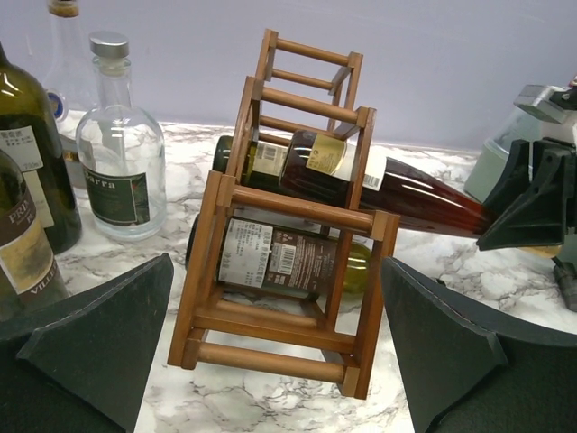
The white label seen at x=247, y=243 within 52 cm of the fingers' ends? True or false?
true
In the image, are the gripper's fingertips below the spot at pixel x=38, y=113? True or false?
True.
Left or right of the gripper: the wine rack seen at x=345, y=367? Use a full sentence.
To line up with the wine rack seen at x=345, y=367, the gripper must shift right.
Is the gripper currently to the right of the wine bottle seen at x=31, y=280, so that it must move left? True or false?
true
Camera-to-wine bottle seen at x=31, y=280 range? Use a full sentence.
The distance from the camera to the wine bottle seen at x=31, y=280 is 29.6 cm.
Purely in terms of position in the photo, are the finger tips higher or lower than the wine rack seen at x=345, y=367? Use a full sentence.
The finger tips are higher in the photo.
